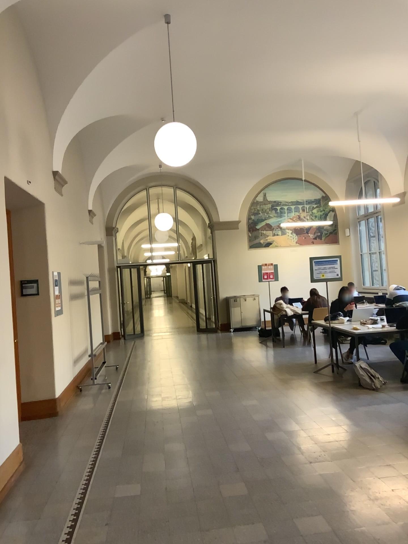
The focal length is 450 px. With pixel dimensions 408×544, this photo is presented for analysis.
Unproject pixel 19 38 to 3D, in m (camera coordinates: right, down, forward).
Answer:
(-1.99, -2.46, 4.89)

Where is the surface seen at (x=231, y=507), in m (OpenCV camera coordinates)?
(0.20, 1.65, 3.09)

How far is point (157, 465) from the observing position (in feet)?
12.7

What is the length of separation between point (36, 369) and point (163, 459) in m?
1.88

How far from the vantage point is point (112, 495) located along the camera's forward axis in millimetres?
3381

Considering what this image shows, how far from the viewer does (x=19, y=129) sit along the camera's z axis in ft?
15.0

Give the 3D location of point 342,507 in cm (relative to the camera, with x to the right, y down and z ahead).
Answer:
(92, 161, 301)

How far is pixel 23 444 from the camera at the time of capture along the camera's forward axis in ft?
14.7

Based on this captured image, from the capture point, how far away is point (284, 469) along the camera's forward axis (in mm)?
3611

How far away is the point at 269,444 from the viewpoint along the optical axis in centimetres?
416

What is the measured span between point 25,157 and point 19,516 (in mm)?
3348

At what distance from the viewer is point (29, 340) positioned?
4.89m

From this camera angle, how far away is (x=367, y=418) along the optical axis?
4.70m

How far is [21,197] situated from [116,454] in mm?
2775

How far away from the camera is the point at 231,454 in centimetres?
398
